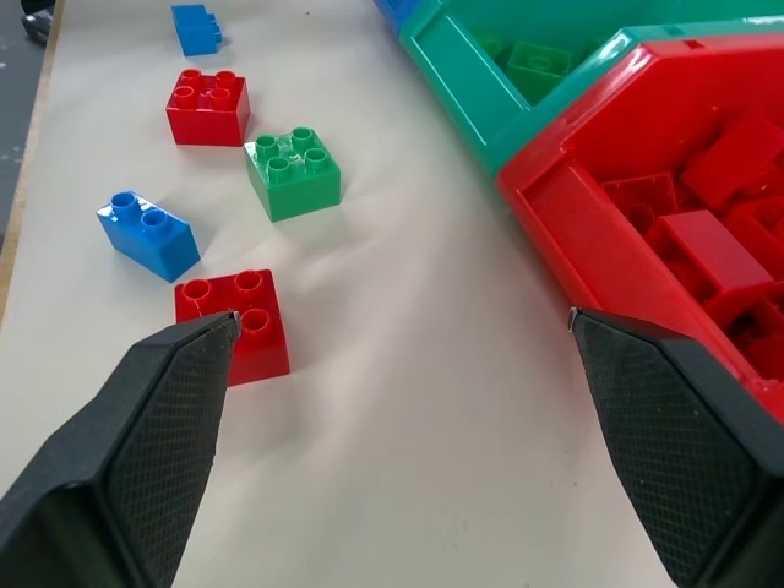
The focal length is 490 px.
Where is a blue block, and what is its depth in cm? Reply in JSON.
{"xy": [153, 238], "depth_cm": 17.5}
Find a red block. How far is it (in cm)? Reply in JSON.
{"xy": [208, 109], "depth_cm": 22.5}
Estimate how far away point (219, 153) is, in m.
0.237
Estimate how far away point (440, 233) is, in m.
0.219
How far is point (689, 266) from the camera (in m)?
0.153
